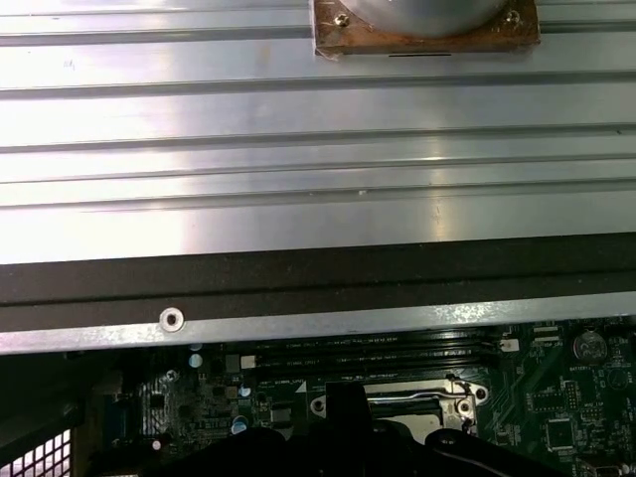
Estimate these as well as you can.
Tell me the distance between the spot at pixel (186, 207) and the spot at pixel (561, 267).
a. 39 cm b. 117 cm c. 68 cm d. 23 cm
d
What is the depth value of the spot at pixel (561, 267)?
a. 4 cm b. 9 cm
b
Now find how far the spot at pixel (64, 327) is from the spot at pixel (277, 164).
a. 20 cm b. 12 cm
a
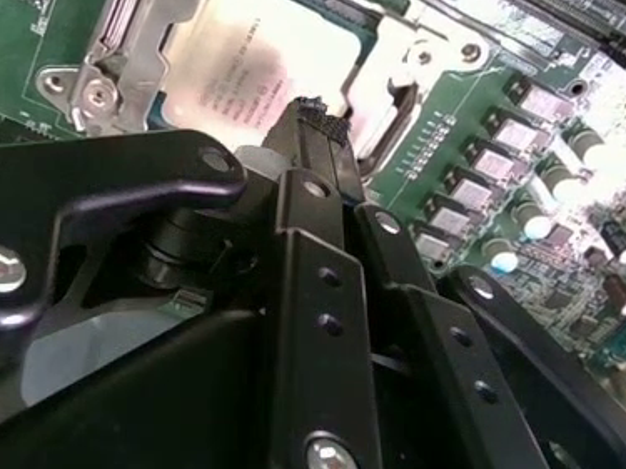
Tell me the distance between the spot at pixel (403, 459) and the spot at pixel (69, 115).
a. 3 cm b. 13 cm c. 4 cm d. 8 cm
b
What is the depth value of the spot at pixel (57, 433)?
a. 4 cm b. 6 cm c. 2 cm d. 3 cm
b
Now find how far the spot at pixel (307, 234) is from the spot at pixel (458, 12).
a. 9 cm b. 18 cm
a
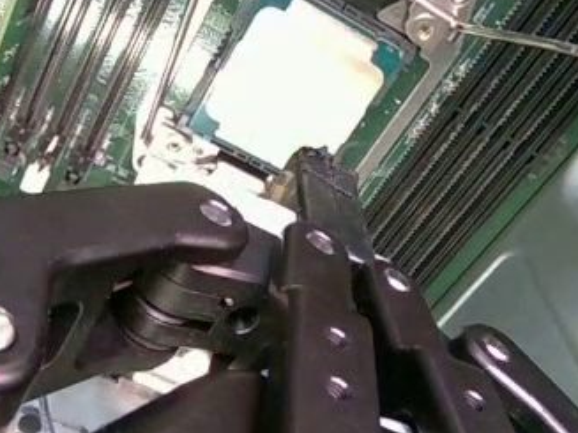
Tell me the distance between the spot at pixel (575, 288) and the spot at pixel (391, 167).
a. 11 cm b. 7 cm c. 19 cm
b
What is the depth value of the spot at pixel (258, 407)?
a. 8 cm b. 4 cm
a
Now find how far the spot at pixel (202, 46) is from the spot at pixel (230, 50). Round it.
1 cm
